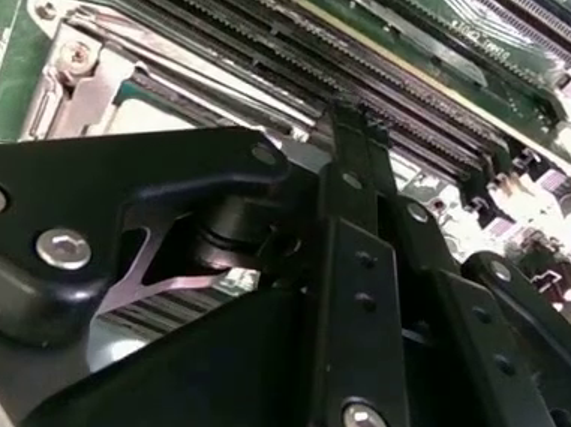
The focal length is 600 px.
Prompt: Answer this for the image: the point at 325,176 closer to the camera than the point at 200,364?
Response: nope

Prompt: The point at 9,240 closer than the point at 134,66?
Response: yep

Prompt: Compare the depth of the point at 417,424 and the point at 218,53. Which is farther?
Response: point at 218,53

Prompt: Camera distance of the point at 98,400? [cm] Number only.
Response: 6.1

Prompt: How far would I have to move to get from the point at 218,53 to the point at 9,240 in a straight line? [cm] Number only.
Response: 9.7

